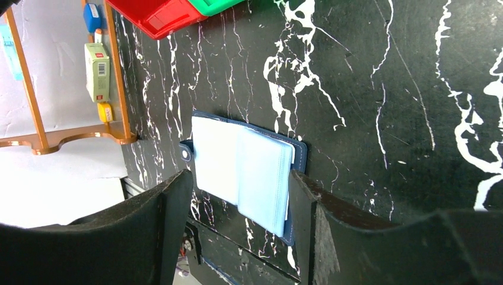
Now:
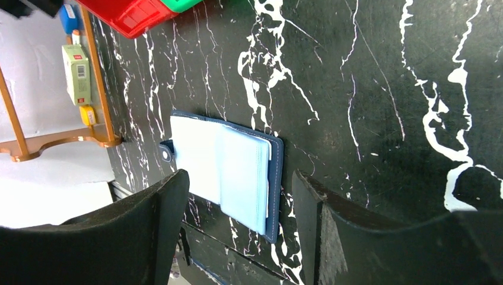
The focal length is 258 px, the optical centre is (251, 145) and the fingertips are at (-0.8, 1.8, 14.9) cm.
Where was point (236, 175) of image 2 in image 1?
[256, 176]
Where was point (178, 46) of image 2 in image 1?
[203, 48]
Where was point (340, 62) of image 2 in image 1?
[370, 70]
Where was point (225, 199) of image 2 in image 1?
[243, 200]
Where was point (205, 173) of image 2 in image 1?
[224, 174]
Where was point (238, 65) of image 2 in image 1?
[264, 69]
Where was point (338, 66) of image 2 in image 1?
[368, 74]
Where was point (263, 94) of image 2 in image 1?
[288, 99]
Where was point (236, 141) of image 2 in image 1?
[258, 143]
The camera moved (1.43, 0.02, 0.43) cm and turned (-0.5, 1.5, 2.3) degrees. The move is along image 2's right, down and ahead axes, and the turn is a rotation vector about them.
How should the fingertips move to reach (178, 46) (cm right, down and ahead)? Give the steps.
Same point in image 1: (203, 48)
Lens distortion: small
Corrected for the turn = (203, 48) rotated by (0.5, -1.5, -2.3) degrees = (192, 47)
Disparity in x = 192 - 178 = 14 px
Pixels from centre = 192 - 251 = -59 px
Depth = (focal length * move right - pixels from centre * move ahead) / disparity = (258 * 1.43 - (-59) * 0.43) / 14 = (368.94 - (-25.37)) / 14 = 394.31 / 14 = 28.2 cm
Right of the camera = (x - centre x) * depth / focal length = (178 - 251) * 28.2 / 258 = -8.0 cm
Down from the camera = (y - centre y) * depth / focal length = (46 - 145) * 28.2 / 258 = -10.8 cm
From the fingertips = (right, down, depth) - fingertips = (-8.0, -10.8, 28.2) - (-0.8, 1.8, 14.9) = (-7.2, -12.6, 13.3) cm
Between the fingers? no
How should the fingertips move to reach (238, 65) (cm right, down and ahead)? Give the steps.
Same point in image 1: (264, 69)
Lens distortion: small
Corrected for the turn = (264, 69) rotated by (0.5, -1.5, -2.3) degrees = (254, 66)
Disparity in x = 254 - 238 = 16 px
Pixels from centre = 254 - 251 = 3 px
Depth = (focal length * move right - pixels from centre * move ahead) / disparity = (258 * 1.43 - 3 * 0.43) / 16 = (368.94 - 1.29) / 16 = 367.65 / 16 = 23.0 cm
Right of the camera = (x - centre x) * depth / focal length = (238 - 251) * 23.0 / 258 = -1.2 cm
Down from the camera = (y - centre y) * depth / focal length = (65 - 145) * 23.0 / 258 = -7.1 cm
From the fingertips = (right, down, depth) - fingertips = (-1.2, -7.1, 23.0) - (-0.8, 1.8, 14.9) = (-0.4, -8.9, 8.1) cm
Between the fingers? no
